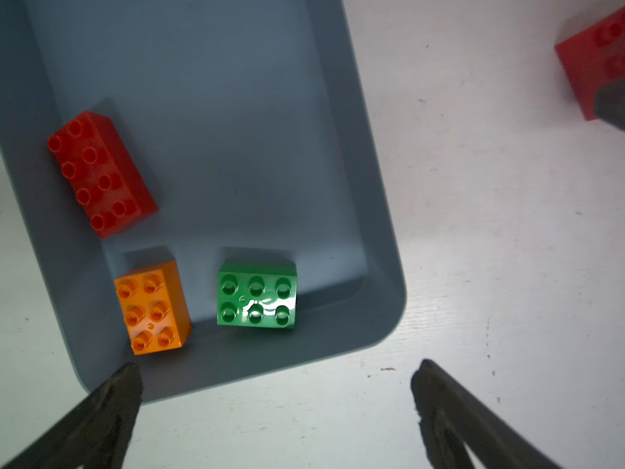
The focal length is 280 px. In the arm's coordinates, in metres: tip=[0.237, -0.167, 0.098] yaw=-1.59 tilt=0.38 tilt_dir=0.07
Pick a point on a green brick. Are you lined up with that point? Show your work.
Green brick: at (258, 289)
Where the gripper would land: (284, 298)
Offset right in the picture ≈ -0.016 m
Offset up in the picture ≈ 0.005 m
Picture right, in the arm's axes = (cos(yaw), sin(yaw)) = (cos(-1.59), sin(-1.59)) = (-0.019, -1.000)
Picture up, in the arm's axes = (-sin(yaw), cos(yaw)) = (1.000, -0.019)
Move = offset right × picture right + offset up × picture up = -0.016 × (-0.019, -1.000) + 0.005 × (1.000, -0.019) = (0.005, 0.016) m
Goal = tip + move = (0.237, -0.167) + (0.005, 0.016) = (0.242, -0.151) m
Distance to move = √(0.005² + 0.016²) = 0.017 m
Lined up (within 0.02 m)? 0.017 < 0.02, so yes
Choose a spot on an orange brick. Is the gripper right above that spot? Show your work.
Orange brick: at (151, 296)
Where the gripper would land: (284, 298)
Offset right in the picture ≈ -0.082 m
Offset up in the picture ≈ -0.001 m
Picture right, in the arm's axes = (cos(yaw), sin(yaw)) = (cos(-1.59), sin(-1.59)) = (-0.019, -1.000)
Picture up, in the arm's axes = (-sin(yaw), cos(yaw)) = (1.000, -0.019)
Move = offset right × picture right + offset up × picture up = -0.082 × (-0.019, -1.000) + (-0.001) × (1.000, -0.019) = (0.001, 0.082) m
Goal = tip + move = (0.237, -0.167) + (0.001, 0.082) = (0.238, -0.085) m
Distance to move = √(0.001² + 0.082²) = 0.082 m
Lined up (within 0.02 m)? 0.082 ≥ 0.02, so no
